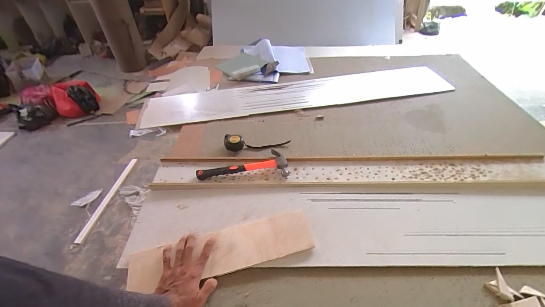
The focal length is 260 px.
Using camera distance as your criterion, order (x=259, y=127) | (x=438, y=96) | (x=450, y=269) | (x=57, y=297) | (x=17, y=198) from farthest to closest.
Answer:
1. (x=17, y=198)
2. (x=438, y=96)
3. (x=259, y=127)
4. (x=450, y=269)
5. (x=57, y=297)

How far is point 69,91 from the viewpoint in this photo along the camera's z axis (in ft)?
7.404

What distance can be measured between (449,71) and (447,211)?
2.640ft

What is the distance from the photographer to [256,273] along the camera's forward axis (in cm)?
58.4

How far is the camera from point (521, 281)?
1.801 ft

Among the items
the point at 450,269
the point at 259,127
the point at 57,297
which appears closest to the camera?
the point at 57,297

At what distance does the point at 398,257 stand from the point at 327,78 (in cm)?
80.5

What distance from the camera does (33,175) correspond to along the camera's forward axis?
1.815 metres

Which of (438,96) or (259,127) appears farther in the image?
(438,96)

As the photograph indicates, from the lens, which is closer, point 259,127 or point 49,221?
point 259,127

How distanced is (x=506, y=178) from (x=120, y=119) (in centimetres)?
261.9

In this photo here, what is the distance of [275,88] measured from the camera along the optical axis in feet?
3.715

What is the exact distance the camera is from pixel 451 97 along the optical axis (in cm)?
103.7

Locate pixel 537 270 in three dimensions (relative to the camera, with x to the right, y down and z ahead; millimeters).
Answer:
(567, 250, 564)

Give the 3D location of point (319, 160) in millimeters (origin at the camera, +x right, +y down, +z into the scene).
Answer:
(142, 20, 802)

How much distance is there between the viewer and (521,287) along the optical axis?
54.1 cm

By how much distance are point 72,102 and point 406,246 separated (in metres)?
2.692

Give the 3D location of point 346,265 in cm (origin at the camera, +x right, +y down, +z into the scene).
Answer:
(16.6, 25.1, 58.8)

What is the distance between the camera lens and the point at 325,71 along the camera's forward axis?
1243 millimetres

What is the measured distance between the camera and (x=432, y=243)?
0.615 meters

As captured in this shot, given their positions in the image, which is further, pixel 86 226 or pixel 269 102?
pixel 86 226

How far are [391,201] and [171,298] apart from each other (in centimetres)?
56.3

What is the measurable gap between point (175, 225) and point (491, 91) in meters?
1.253
